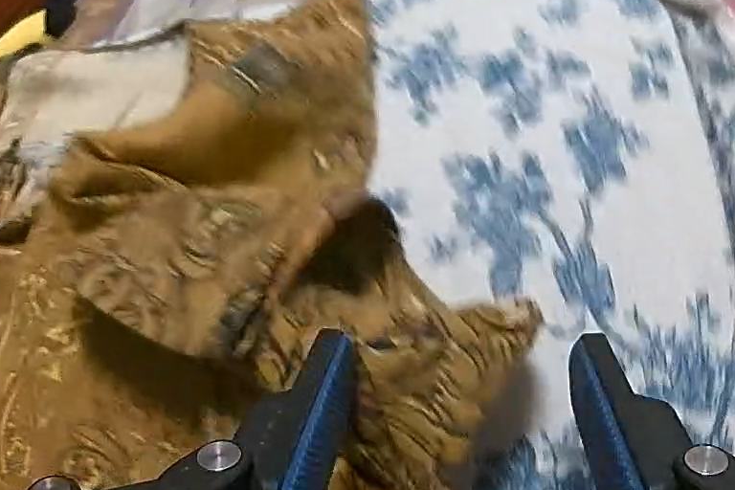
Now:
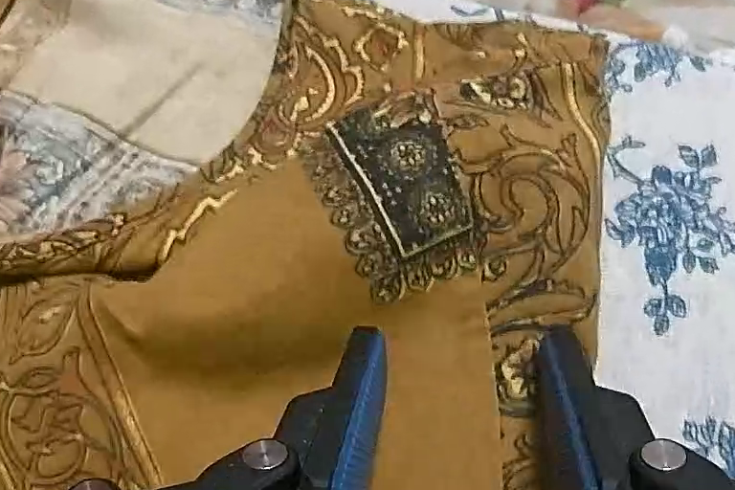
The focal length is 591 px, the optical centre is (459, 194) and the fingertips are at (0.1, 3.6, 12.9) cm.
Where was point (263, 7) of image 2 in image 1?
[176, 44]
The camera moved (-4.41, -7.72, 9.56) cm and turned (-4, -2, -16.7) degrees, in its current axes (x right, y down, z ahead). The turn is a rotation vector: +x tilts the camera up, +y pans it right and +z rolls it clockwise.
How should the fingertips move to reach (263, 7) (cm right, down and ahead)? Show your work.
Match in image 1: (176, 44)
Lens distortion: too large to triangulate
Depth by eye ≈ 20.0 cm
Right of the camera ≈ -7.2 cm
Down from the camera ≈ -6.8 cm
Offset = (right, down, depth) − fingertips = (-7.2, -6.8, 20.0) − (0.1, 3.6, 12.9) = (-7.3, -10.4, 7.1) cm
Would the fingertips close on that exact spot? no
